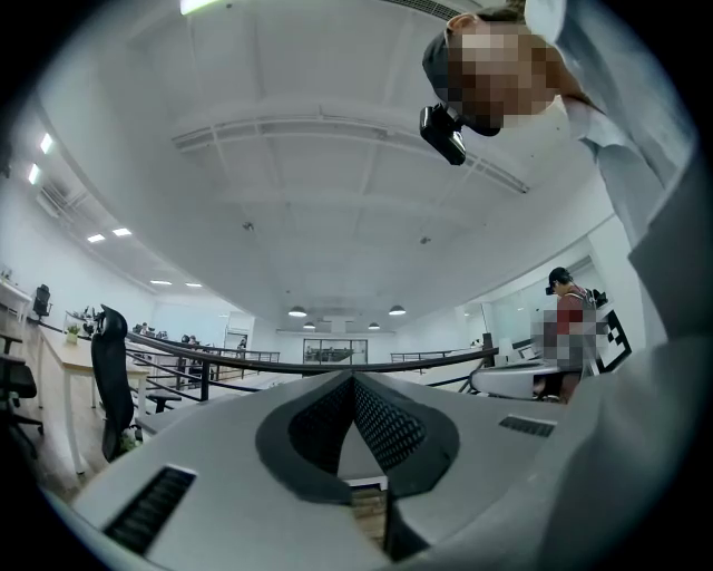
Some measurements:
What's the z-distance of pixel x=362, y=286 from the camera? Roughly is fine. Roughly 6.0 m.
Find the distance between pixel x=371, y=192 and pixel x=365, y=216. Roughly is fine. Somewhere around 0.6 m.
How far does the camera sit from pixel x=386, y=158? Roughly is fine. Roughly 2.1 m from the viewpoint.
